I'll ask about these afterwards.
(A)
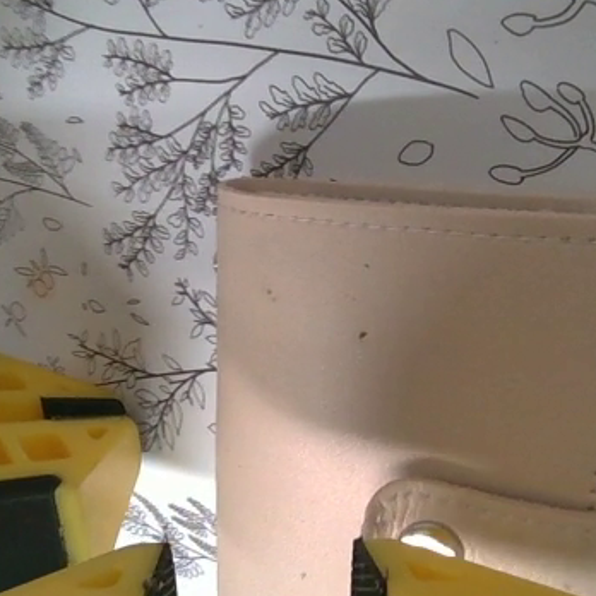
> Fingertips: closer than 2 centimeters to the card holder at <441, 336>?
No.
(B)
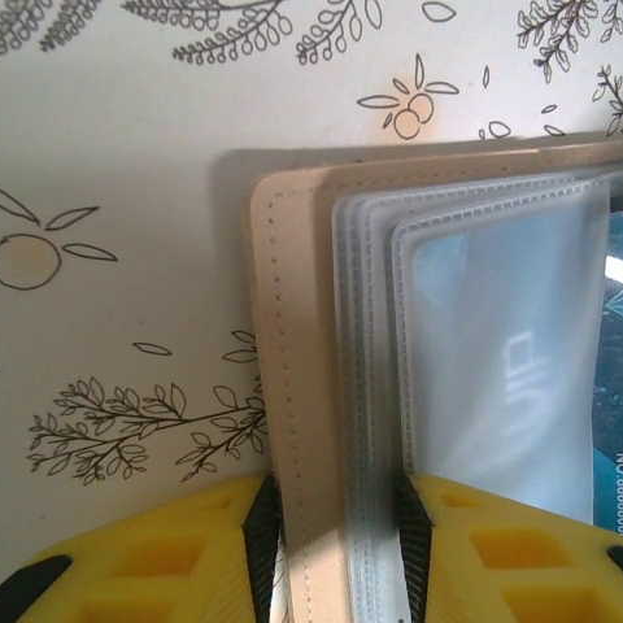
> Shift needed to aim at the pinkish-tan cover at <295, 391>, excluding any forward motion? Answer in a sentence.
Centering the claw on the pinkish-tan cover at <295, 391> means moving it 0.7 centimeters to the left and 2.4 centimeters up.
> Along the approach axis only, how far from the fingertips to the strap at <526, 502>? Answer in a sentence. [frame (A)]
Projected onto the approach axis, the distance from the fingertips to the strap at <526, 502> comes to 0.6 centimeters.
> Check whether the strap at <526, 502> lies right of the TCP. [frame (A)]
Yes.
